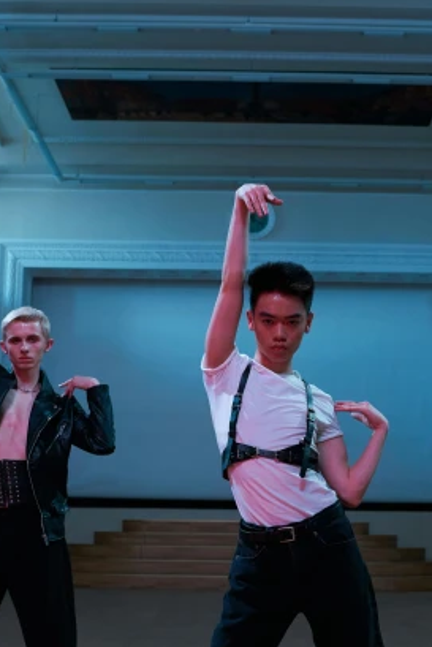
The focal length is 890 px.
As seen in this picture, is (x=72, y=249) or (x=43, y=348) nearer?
(x=43, y=348)

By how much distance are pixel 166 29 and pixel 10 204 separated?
557 centimetres

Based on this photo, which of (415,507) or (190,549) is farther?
(415,507)

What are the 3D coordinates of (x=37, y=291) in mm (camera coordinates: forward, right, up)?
(15529, -3062, 516)

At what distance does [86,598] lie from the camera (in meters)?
9.58

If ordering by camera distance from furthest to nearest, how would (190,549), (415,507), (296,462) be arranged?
(415,507), (190,549), (296,462)

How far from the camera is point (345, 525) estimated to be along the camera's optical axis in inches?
88.4

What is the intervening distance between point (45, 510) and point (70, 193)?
40.8 ft

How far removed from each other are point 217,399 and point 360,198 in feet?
42.4

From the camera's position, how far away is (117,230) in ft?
49.2

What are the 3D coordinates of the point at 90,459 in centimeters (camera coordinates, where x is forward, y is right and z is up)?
(1497, -212, -231)

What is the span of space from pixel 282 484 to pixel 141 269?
12770mm

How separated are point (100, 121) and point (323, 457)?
38.7 ft

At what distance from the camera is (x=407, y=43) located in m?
11.1

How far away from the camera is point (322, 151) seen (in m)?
14.1

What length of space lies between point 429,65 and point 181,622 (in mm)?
7452

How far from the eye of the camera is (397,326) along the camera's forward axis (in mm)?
15265

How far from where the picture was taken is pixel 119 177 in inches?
562

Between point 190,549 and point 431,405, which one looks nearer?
point 190,549

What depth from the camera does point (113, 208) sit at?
15.0 meters

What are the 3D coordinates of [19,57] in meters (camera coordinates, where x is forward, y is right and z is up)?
(11.04, -2.31, 3.10)

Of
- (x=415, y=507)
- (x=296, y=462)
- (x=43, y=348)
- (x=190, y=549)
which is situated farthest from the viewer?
(x=415, y=507)

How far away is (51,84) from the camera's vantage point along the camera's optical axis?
1254 cm
